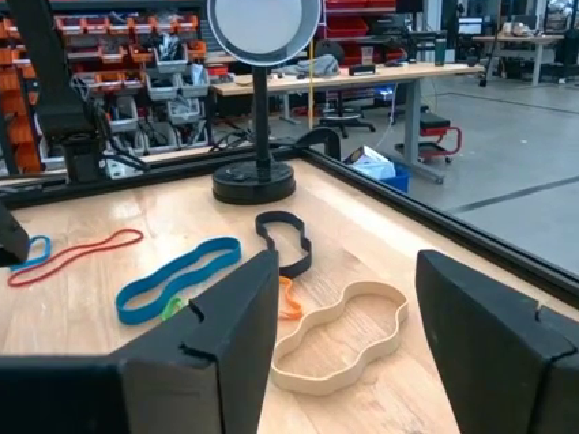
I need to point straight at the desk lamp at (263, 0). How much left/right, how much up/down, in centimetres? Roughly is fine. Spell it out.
Left: five centimetres, up: eight centimetres
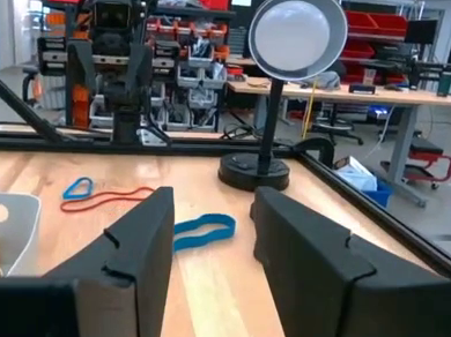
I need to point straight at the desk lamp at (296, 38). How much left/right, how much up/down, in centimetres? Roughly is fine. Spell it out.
Right: fifteen centimetres, up: zero centimetres
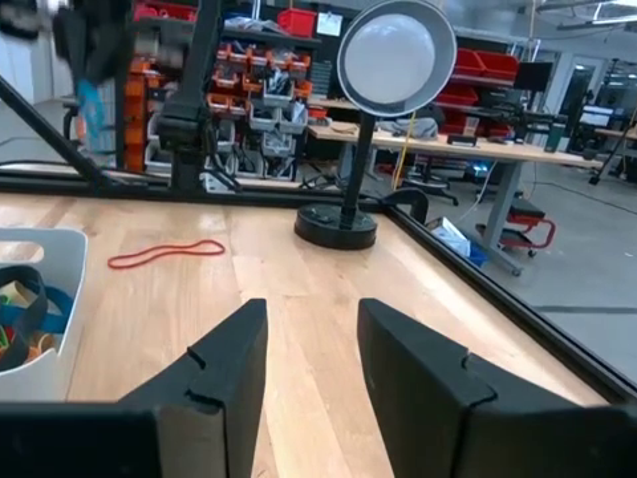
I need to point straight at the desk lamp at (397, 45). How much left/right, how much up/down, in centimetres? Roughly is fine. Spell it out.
Right: twelve centimetres, up: nine centimetres
